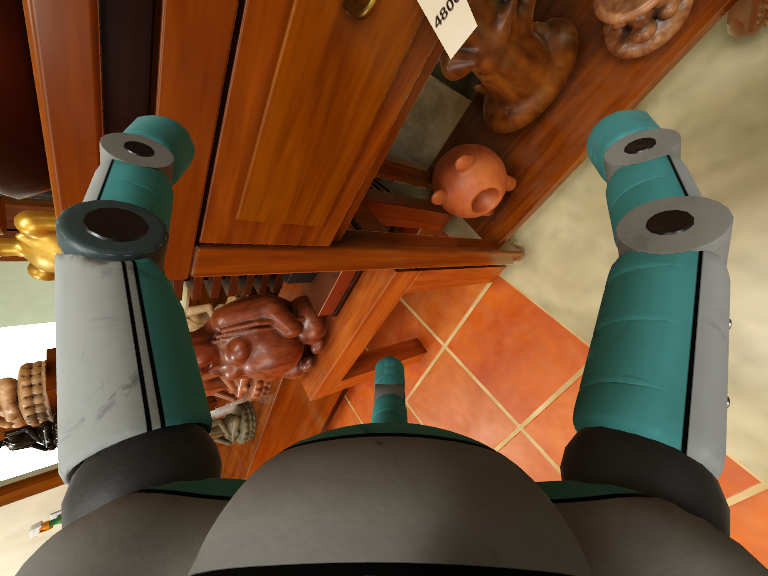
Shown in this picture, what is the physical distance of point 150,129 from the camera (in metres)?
0.113

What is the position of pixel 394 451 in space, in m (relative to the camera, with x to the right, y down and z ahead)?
(0.001, 0.016, 0.030)

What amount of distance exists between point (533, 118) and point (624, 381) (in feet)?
2.395

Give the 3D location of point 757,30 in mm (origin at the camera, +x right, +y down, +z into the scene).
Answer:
(604, -416, 503)

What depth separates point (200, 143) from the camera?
220mm

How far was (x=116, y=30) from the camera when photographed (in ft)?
0.559

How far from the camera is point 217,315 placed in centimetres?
60.8

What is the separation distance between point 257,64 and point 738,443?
92.2 cm

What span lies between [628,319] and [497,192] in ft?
2.034

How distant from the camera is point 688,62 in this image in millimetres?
580

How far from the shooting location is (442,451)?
0.031 m

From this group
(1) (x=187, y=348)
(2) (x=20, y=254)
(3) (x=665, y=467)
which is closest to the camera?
(3) (x=665, y=467)

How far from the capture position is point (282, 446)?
4.161 feet

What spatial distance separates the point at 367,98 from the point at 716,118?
2.293ft

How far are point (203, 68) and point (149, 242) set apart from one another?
0.171 metres

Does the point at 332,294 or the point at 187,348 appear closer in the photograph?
the point at 187,348

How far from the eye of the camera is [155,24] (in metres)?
0.176

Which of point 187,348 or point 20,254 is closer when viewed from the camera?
point 187,348

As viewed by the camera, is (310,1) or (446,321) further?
(446,321)

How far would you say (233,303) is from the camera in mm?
655

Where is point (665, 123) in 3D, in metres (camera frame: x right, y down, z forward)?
(0.550, -0.321, 0.608)

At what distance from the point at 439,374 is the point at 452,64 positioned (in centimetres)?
85.7

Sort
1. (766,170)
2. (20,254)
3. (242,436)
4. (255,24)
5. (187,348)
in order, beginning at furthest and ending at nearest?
(242,436) > (766,170) > (20,254) > (255,24) > (187,348)
